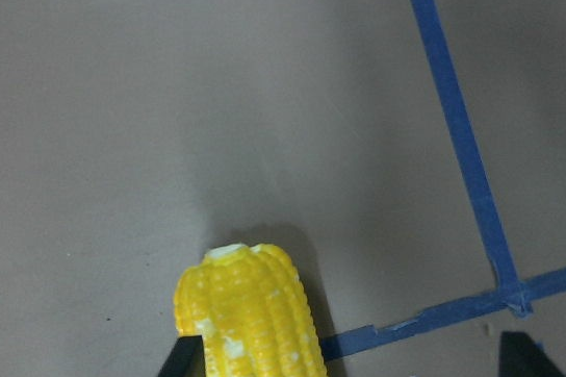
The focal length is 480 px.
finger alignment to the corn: 0.037 m to the left and 0.010 m up
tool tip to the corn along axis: 0.016 m
